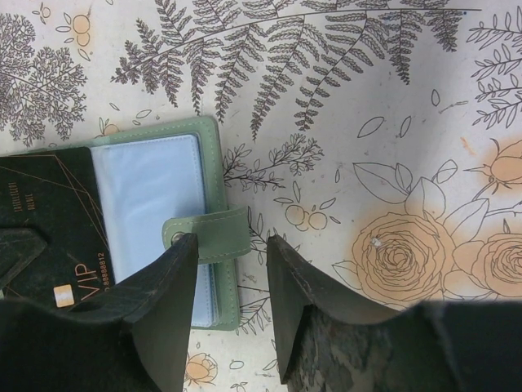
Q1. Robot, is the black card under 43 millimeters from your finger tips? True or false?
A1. False.

